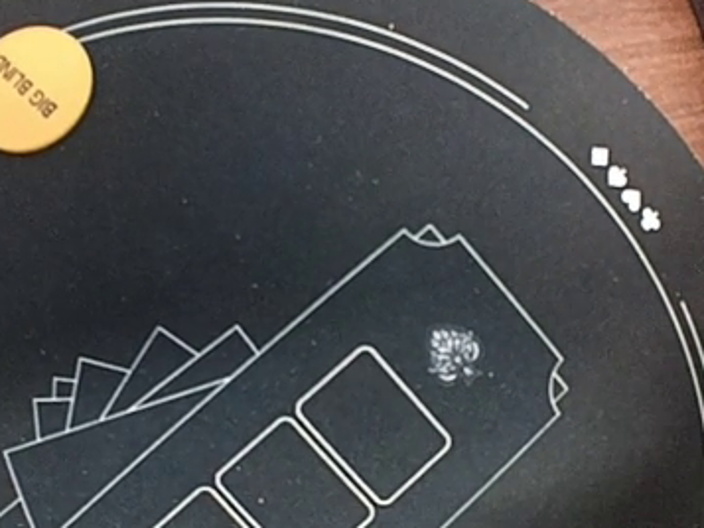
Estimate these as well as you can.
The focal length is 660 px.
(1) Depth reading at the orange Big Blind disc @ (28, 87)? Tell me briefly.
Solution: Estimated at 21.5 centimetres.
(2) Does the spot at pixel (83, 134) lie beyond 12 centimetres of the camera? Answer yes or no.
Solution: Yes
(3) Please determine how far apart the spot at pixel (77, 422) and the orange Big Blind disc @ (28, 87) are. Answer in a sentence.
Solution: The distance is about 11.9 centimetres.
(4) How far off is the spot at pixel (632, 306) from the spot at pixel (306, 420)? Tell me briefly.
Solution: Estimated: 12.9 centimetres.
